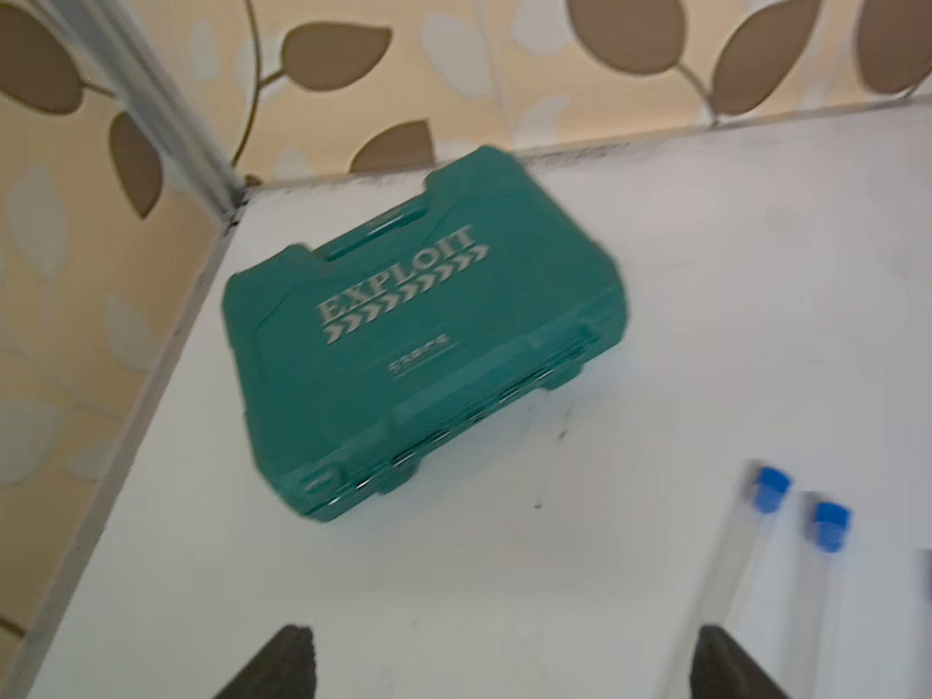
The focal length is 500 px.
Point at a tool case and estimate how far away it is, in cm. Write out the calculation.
Location: (393, 332)
Endpoints: (246, 417), (589, 238)
Span in pixels = √((589 − 246)² + (417 − 238)²) = 387 px
Real span ≈ 23.3 cm
Depth = focal length × real span / span in pixels = 500 × 23.3 / 387 = 30.1 cm
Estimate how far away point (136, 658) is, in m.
0.290
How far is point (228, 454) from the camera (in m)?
0.349
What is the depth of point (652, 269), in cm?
36.9
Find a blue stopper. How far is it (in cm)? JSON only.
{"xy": [768, 490], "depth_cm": 26.4}
